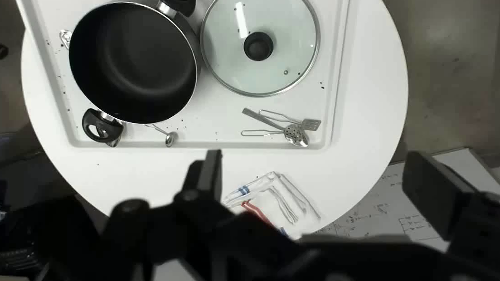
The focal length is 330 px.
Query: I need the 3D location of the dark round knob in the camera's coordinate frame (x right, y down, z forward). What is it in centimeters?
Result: (1.7, -16.1, 64.1)
